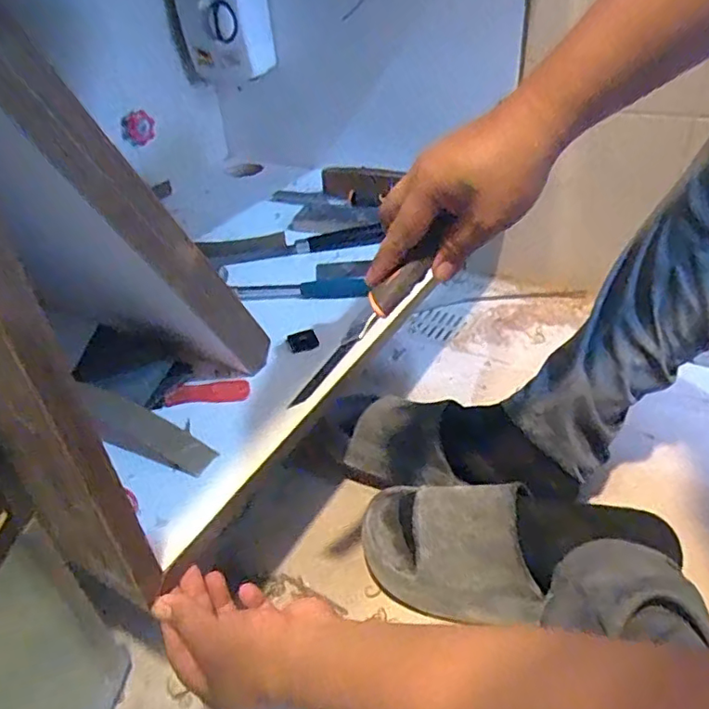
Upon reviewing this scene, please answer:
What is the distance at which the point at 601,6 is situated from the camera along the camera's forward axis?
357 millimetres

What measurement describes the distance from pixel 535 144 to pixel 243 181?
82.3cm

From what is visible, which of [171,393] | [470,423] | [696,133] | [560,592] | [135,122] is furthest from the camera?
[135,122]

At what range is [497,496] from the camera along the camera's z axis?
50.9cm

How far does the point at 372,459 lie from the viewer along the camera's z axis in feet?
2.069

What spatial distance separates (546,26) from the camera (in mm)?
766

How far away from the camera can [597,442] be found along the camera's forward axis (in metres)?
0.570

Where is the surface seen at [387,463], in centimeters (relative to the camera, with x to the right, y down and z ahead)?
(3.6, 11.9, 62.4)

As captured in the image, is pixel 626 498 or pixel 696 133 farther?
pixel 696 133

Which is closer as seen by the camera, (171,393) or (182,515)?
(182,515)

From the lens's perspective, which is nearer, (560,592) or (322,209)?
(560,592)

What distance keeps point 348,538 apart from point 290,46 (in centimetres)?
89.6

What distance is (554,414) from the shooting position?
21.69 inches

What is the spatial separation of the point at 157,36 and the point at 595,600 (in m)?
1.056

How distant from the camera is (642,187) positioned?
0.872 metres

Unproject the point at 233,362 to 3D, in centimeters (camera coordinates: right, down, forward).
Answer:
(-11.9, 0.8, 56.3)

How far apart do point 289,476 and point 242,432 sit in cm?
15.8

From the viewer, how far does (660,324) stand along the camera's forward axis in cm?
53.5

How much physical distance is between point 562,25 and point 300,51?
0.519 meters

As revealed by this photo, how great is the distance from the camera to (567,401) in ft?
1.784

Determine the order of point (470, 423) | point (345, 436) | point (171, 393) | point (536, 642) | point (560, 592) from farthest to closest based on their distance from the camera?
point (345, 436)
point (470, 423)
point (171, 393)
point (560, 592)
point (536, 642)

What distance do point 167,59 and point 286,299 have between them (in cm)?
63.4

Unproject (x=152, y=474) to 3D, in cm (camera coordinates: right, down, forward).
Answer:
(-16.9, 10.1, 48.0)
